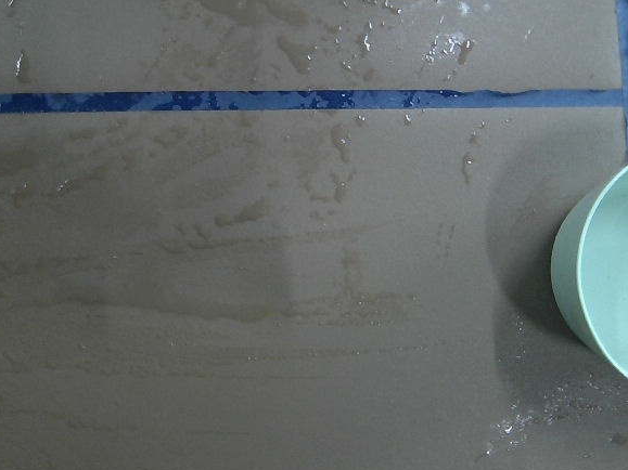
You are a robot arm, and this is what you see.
<question>Range to the surface at (348, 264) in millimeters?</question>
<answer>264mm</answer>
<question>How far away does the surface at (236, 300) sit from the point where this was shot in millimeters?</question>
<answer>260mm</answer>
<question>What's the z-distance of the surface at (582, 343) from the camera in millimeters?</question>
<answer>270mm</answer>
<question>The surface at (444, 360) is how far from the camera in millimeters?</question>
<answer>265mm</answer>
<question>Please verify whether the lens is less than 600mm from the surface at (356, 15). Write 1 for yes and 0 for no.</question>
<answer>1</answer>
<question>How much distance separates the camera from the surface at (296, 362) in millimeters?</question>
<answer>260mm</answer>
